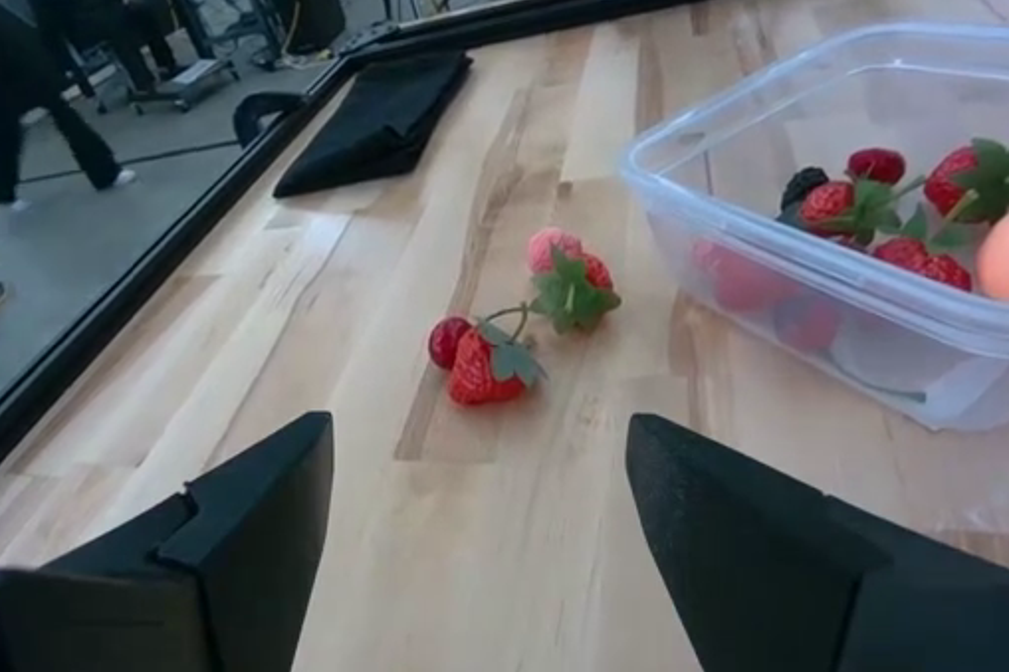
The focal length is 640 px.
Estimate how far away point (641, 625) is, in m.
0.194
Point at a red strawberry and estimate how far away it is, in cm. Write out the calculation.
Position in the image: (447, 334)
Endpoints: (434, 364), (456, 318)
Apparent size = √((456 − 434)² + (364 − 318)²) = 51 px
True size ≈ 2.4 cm
Depth = focal length × true size ÷ apparent size = 640 × 2.4 ÷ 51 = 30.1 cm
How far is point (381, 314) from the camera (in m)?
0.362
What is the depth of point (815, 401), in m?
0.237
